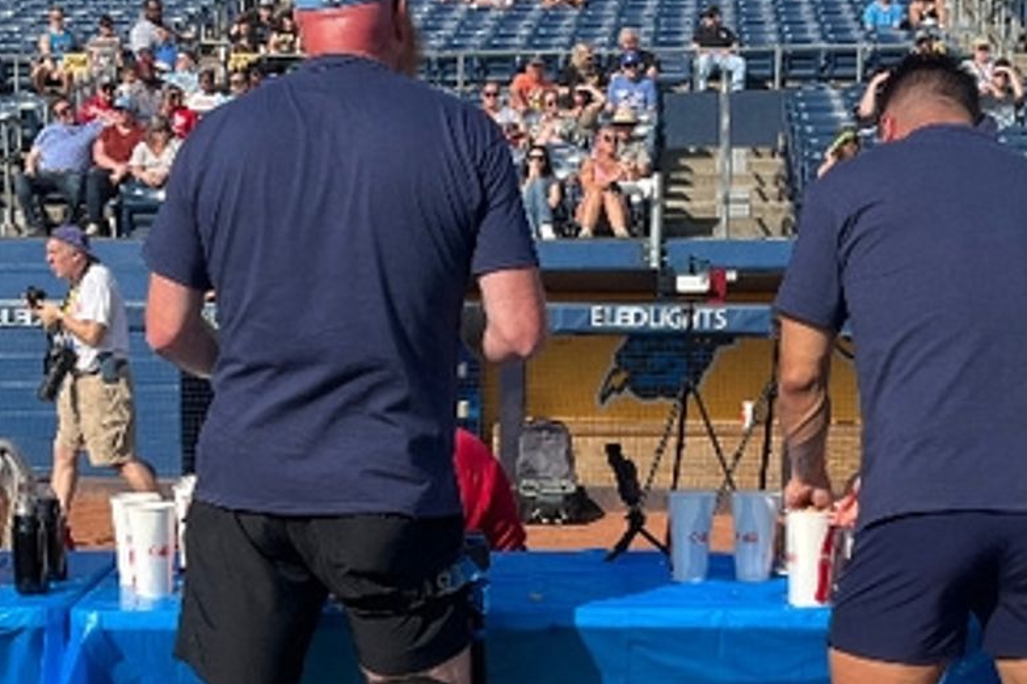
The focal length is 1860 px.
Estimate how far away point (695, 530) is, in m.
4.11
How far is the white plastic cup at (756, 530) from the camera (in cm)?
409.8
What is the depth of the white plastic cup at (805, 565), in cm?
388.7
